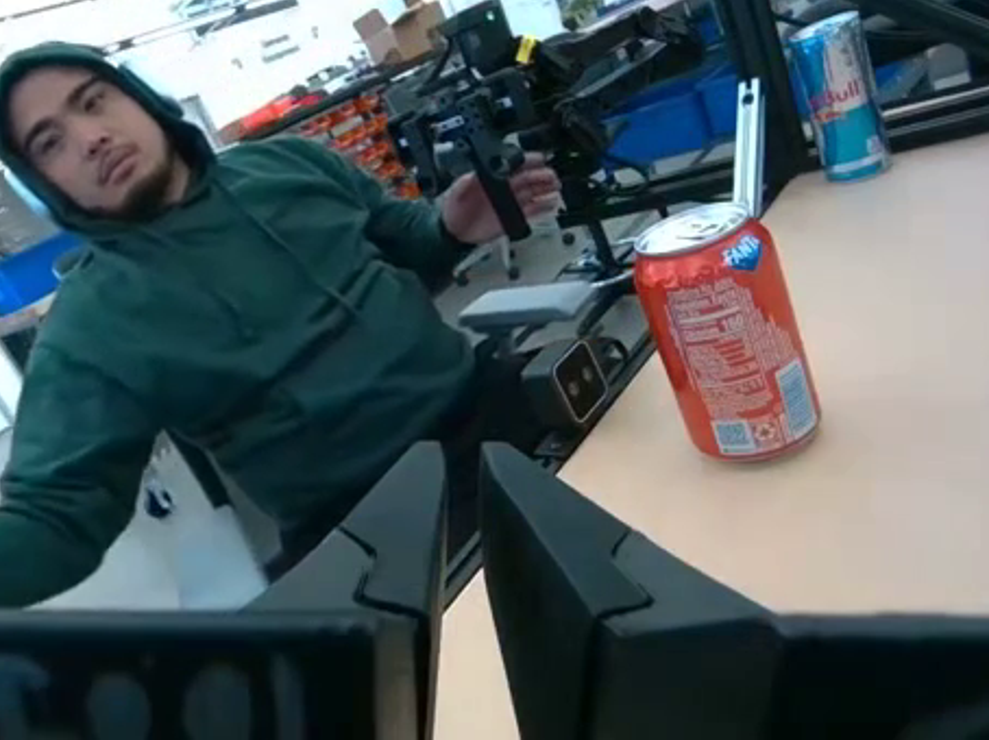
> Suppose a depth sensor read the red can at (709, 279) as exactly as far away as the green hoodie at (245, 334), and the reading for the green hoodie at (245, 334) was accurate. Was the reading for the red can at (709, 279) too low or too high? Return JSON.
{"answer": "too high"}
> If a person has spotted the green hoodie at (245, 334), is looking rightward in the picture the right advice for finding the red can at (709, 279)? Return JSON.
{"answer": "yes"}
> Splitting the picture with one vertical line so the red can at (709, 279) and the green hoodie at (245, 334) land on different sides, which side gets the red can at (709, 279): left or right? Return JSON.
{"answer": "right"}
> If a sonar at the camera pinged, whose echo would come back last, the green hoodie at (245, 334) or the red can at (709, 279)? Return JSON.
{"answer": "the green hoodie"}
